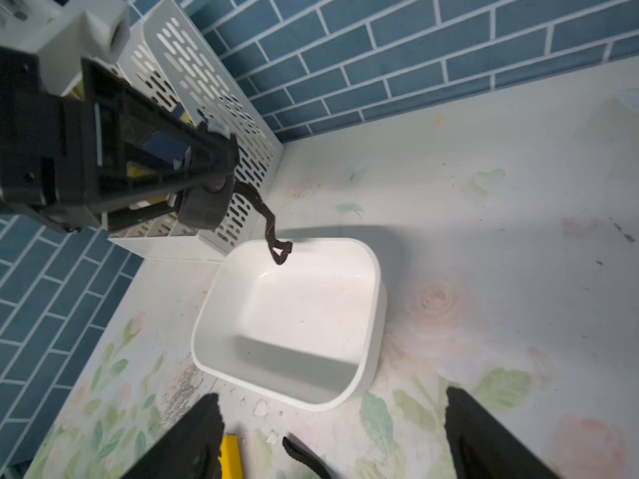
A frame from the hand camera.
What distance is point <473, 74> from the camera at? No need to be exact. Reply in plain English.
I'd estimate 42 centimeters.
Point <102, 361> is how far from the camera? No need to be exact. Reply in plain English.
Somewhere near 56 centimeters.
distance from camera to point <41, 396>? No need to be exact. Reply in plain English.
It's about 57 centimeters away.
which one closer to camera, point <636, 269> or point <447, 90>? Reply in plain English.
Closer: point <636, 269>
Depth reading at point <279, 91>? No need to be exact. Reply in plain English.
That's 55 centimeters.
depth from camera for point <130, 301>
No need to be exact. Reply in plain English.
62 centimeters, roughly.
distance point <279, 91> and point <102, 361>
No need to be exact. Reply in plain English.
Roughly 63 centimeters in a straight line.
